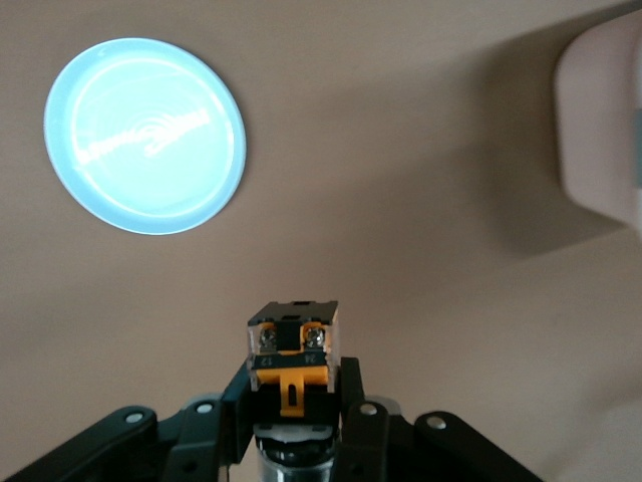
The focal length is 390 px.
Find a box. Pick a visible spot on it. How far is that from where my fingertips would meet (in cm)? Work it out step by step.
Where the fingertips would meet: at (299, 392), depth ≈ 16.4 cm
Box: at (602, 132), depth ≈ 36.0 cm
Ahead = object depth − fingertip depth = 36.0 − 16.4 = 19.6 cm
Right of the fingertips ≈ 27.0 cm
Down from the fingertips ≈ -16.8 cm
Total distance = √(ahead² + right² + down²) = √(19.6² + 27.0² + (-16.8)²) = 37.4 cm
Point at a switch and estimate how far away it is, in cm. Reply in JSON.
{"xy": [293, 346], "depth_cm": 12.9}
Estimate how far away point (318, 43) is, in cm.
38.4
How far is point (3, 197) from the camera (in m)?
0.391
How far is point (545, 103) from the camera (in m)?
0.432
